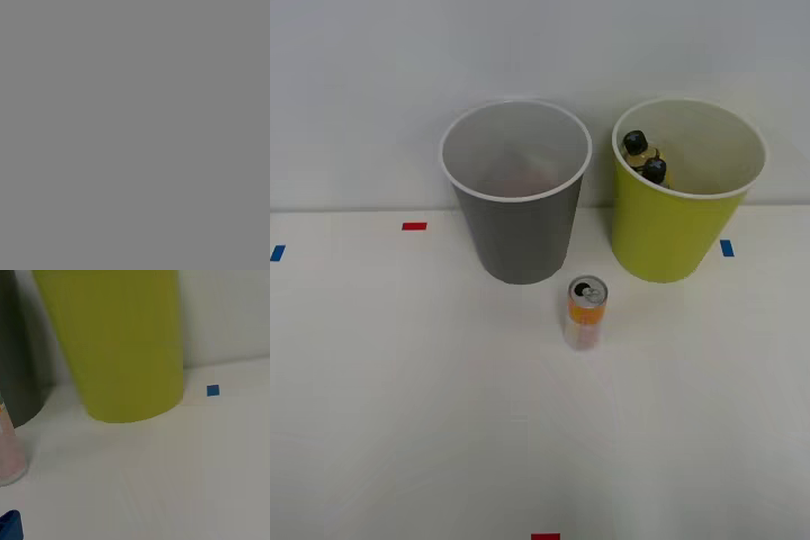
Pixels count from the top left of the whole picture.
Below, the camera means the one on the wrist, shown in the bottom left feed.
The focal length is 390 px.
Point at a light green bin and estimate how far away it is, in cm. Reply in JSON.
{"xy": [119, 330], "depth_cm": 48.1}
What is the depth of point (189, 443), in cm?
48.0
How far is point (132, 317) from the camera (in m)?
0.48
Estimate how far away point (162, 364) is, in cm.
53.2
